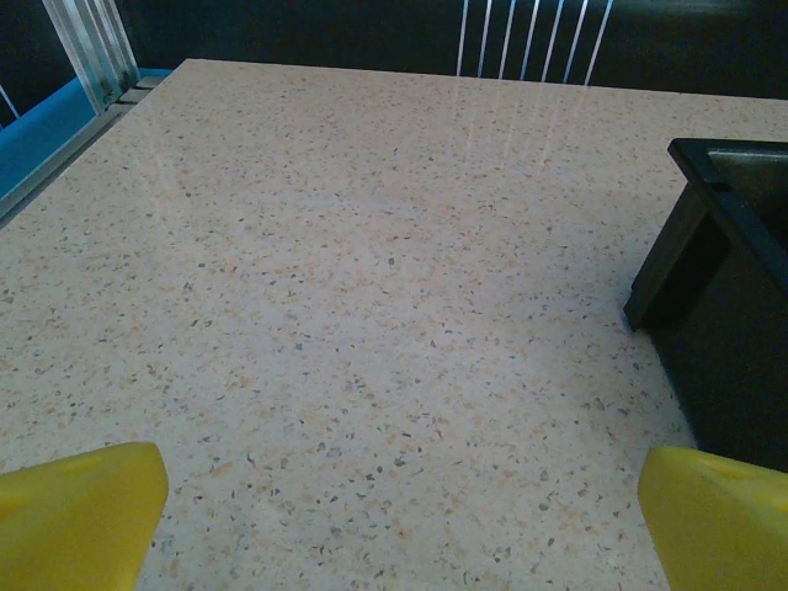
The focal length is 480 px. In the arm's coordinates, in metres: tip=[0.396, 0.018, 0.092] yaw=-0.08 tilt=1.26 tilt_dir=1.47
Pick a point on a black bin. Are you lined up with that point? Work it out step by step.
Black bin: at (709, 288)
Where the gripper would land, going straight down: (390, 586)
Offset right in the picture ≈ 0.110 m
Offset up in the picture ≈ 0.080 m
Picture right, in the arm's axes = (cos(yaw), sin(yaw)) = (cos(-0.08), sin(-0.08)) = (0.997, -0.080)
Picture up, in the arm's axes = (-sin(yaw), cos(yaw)) = (0.080, 0.997)
Move = offset right × picture right + offset up × picture up = 0.110 × (0.997, -0.080) + 0.080 × (0.080, 0.997) = (0.116, 0.071) m
New position = tip + move = (0.396, 0.018) + (0.116, 0.071) = (0.512, 0.089) m
Distance to move = √(0.116² + 0.071²) = 0.136 m
Lined up (within 0.02 m)? 0.136 ≥ 0.02, so no
